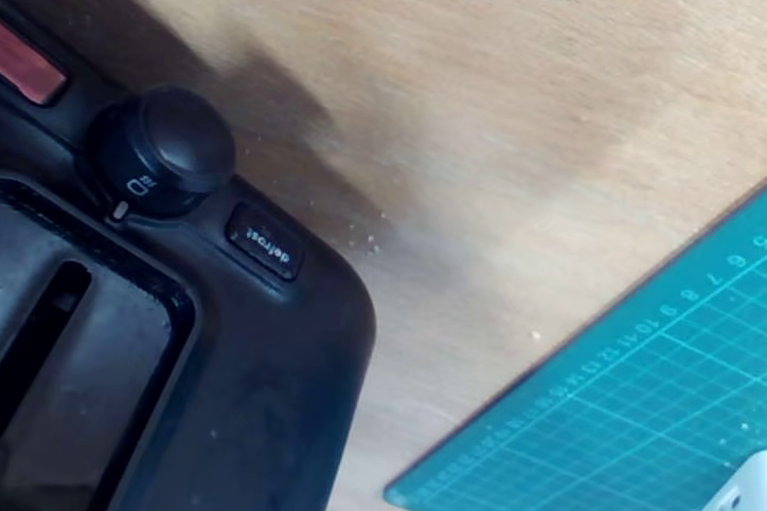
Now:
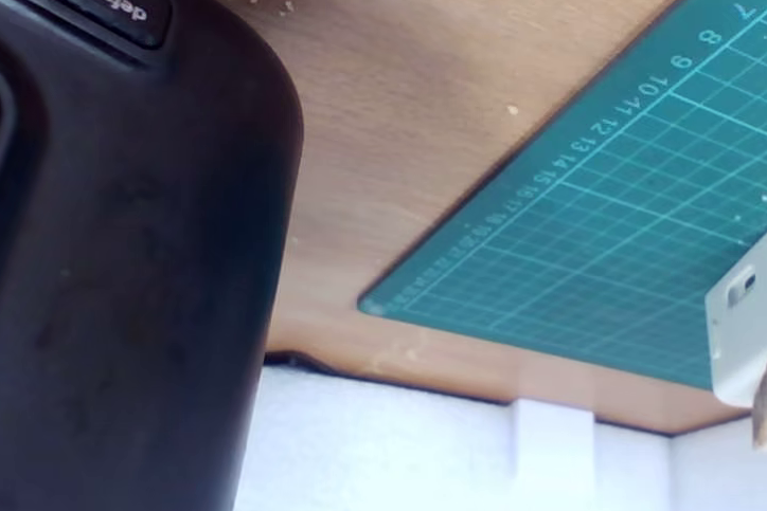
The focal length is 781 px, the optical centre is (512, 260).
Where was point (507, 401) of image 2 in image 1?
out of view
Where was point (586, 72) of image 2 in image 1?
[595, 312]
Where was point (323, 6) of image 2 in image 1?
[401, 250]
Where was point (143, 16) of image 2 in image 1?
[287, 259]
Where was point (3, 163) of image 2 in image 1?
[189, 354]
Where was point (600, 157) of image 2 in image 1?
[604, 378]
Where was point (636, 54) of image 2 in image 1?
[633, 302]
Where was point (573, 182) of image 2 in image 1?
[582, 397]
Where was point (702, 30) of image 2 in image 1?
[683, 289]
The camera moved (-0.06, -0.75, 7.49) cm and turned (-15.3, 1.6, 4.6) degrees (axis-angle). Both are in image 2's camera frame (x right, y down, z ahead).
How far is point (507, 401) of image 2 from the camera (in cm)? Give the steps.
In image 1: out of view, so can't triangulate
Depth by eye ≈ 65.7 cm
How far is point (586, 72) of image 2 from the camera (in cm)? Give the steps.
In image 1: (595, 312)
Lens distortion: small
Corrected for the turn = (595, 312) rotated by (15.3, -1.6, -4.6) degrees = (570, 95)
Parallax in y = 95 − 72 = 23 px
Pixels from centre = 95 − 260 = -165 px
Depth = (focal length × move down − pixels from centre × move ahead) / parallax = (781 × (-0.75) − (-165) × 7.49) / 23 = (-585.75 − (-1235.85)) / 23 = 650.1 / 23 = 28.3 cm
